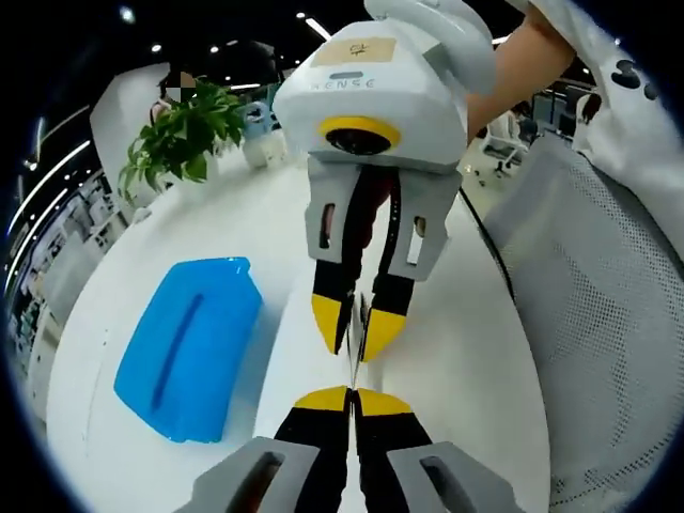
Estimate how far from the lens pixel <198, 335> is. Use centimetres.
19.7 centimetres
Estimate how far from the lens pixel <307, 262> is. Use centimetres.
25.7 centimetres
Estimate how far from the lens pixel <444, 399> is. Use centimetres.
13.9 centimetres
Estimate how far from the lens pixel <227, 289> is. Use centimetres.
22.5 centimetres
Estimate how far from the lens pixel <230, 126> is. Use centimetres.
42.3 centimetres
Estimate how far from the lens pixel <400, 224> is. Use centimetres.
11.5 centimetres
